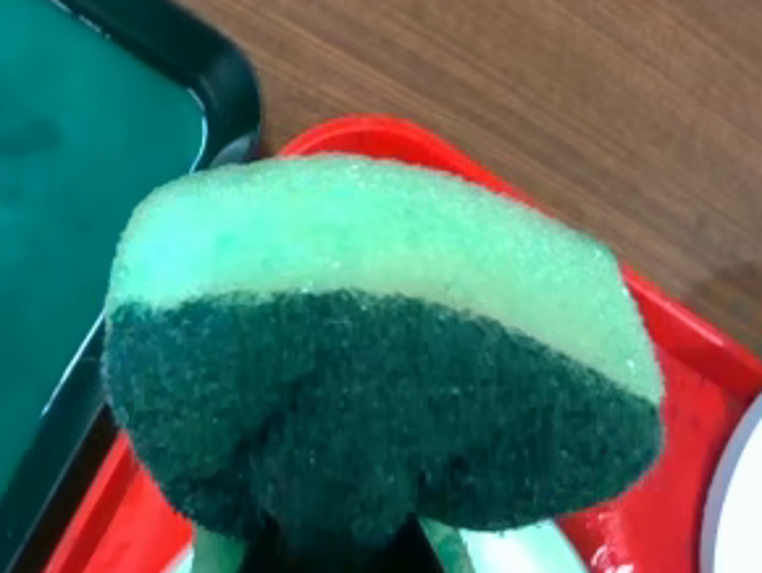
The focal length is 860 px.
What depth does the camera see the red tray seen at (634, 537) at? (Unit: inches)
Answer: approx. 13.5 in
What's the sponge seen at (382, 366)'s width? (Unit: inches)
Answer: approx. 1.4 in
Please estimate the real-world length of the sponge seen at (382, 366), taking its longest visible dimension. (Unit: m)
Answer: approx. 0.050 m
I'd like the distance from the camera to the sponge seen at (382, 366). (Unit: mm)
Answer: approx. 73 mm
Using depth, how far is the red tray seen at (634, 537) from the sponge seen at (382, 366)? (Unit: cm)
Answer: approx. 31.0 cm
